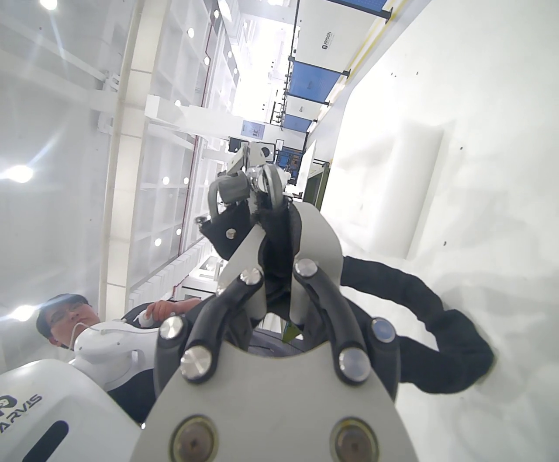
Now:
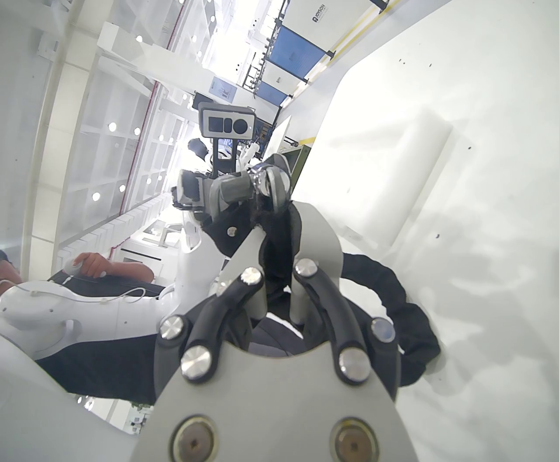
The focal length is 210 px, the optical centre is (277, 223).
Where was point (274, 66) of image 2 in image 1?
[295, 98]
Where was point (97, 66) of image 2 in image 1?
[147, 132]
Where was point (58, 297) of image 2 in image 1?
[123, 332]
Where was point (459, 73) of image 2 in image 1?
[442, 76]
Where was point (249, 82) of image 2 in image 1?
[275, 117]
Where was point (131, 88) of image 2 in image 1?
[176, 145]
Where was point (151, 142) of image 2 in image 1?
[198, 188]
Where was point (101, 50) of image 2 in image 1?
[148, 119]
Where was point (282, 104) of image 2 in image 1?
[308, 129]
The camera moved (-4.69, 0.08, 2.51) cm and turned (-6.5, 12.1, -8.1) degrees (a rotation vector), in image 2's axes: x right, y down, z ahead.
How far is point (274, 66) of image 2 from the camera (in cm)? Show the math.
Match in image 1: (295, 98)
Lens distortion: small
Corrected for the turn = (295, 98) rotated by (6.5, -12.1, 8.1) degrees = (271, 65)
Parallax in x = 271 - 274 = -3 px, too small to triangulate
Depth by eye ≈ 420.3 cm
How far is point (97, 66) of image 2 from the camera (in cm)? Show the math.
Match in image 1: (147, 132)
Lens distortion: too large to triangulate
Depth by eye ≈ 351.7 cm
